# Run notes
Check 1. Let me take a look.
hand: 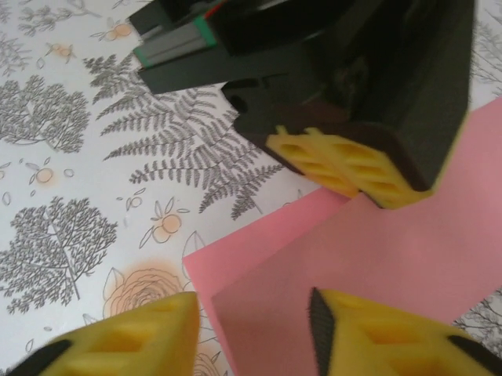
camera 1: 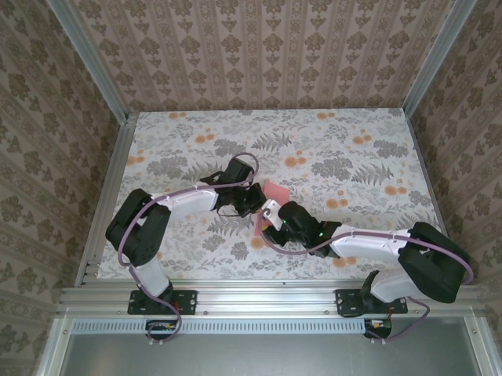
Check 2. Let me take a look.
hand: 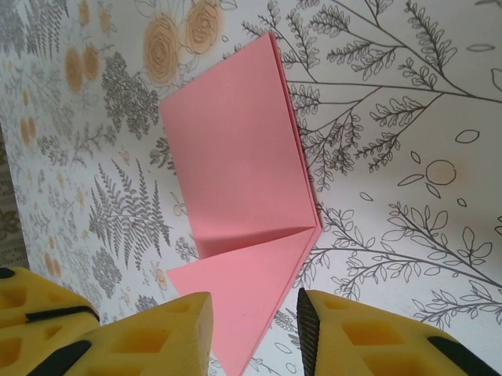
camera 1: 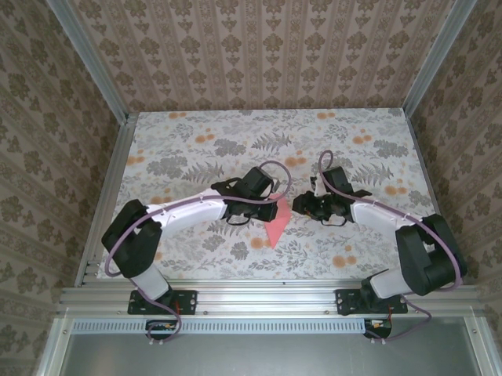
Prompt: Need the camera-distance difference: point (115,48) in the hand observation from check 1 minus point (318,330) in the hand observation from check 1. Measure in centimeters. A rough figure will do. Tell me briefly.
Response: 13 cm more distance.

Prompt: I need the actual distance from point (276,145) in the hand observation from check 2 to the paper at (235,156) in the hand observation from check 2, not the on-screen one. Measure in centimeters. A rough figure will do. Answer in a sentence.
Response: They're about 3 cm apart.

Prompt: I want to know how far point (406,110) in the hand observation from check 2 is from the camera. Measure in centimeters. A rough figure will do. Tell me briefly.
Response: Around 11 cm.

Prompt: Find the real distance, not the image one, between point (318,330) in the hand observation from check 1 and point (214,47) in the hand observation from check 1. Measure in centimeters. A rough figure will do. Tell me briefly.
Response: Straight line: 8 cm.

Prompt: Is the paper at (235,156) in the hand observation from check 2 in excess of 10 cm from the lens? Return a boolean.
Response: True

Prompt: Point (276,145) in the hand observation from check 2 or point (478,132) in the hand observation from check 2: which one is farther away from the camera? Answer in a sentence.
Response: I'd go with point (276,145) in the hand observation from check 2.

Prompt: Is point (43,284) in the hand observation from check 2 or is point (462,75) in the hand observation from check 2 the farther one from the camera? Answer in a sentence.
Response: Point (43,284) in the hand observation from check 2 is more distant.

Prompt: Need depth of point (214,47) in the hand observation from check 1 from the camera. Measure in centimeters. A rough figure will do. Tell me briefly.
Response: 7 cm from the camera.

